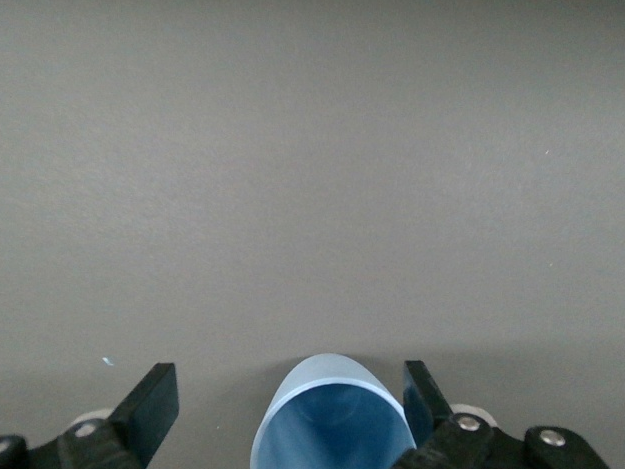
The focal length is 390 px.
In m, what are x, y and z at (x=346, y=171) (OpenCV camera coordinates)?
(0.026, -0.047, 0.293)

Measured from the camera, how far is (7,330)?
0.28 metres

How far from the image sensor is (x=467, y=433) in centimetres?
10.0

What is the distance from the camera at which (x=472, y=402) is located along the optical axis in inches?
10.99

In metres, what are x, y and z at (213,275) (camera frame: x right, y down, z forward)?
(-0.072, 0.030, 0.283)

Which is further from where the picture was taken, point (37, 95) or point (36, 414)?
point (37, 95)

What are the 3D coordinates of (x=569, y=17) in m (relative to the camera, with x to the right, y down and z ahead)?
(0.207, -0.175, 0.310)

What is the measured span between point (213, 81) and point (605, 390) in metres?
0.38

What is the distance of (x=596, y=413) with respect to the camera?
281 mm

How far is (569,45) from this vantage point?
30.8cm

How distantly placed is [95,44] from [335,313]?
273 mm

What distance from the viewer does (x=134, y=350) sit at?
0.907 ft

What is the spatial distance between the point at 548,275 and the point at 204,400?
271 mm

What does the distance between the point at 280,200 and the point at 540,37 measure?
0.25m

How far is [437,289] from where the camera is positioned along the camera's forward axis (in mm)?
286

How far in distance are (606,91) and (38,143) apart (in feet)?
1.44

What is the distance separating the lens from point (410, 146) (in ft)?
0.97

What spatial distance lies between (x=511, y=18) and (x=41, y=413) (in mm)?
462

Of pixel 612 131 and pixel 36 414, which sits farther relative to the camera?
pixel 612 131

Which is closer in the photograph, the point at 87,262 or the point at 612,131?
the point at 87,262

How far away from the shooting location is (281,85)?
0.30 metres
